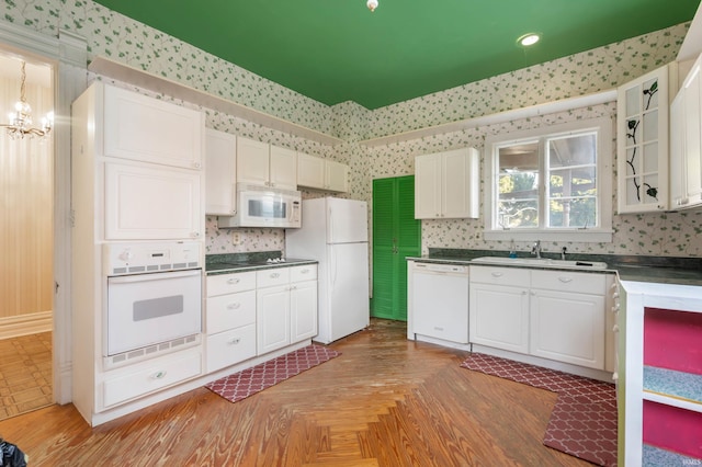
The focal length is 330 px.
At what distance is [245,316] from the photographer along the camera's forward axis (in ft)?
9.86

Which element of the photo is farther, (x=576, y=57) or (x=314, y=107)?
(x=314, y=107)

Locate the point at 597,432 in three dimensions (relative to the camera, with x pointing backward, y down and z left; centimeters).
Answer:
(-208, 125, -155)

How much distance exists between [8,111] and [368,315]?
490 cm

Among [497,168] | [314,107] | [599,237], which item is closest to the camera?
[599,237]

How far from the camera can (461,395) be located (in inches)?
102

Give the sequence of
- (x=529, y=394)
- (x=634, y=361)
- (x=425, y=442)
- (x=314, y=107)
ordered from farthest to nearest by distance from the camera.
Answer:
(x=314, y=107), (x=529, y=394), (x=425, y=442), (x=634, y=361)

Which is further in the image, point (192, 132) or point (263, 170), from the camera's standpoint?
point (263, 170)

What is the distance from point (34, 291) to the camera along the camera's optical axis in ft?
13.3

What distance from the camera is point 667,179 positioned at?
2512mm

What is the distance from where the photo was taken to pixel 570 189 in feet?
11.5

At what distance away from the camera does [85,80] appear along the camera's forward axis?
8.40ft

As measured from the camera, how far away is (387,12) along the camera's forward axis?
9.04 feet

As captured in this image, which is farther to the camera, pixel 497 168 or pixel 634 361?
pixel 497 168

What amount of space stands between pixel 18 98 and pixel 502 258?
19.6ft

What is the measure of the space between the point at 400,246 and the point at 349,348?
1630mm

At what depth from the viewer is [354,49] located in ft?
10.9

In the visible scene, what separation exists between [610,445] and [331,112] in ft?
15.1

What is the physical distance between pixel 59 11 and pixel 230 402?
319 centimetres

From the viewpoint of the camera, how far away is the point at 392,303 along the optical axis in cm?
467

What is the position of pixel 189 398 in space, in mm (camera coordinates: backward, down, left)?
(-2543, 1273, 1247)

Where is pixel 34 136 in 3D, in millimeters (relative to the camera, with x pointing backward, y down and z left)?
(-3988, -1174, 3826)

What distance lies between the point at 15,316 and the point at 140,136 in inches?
133
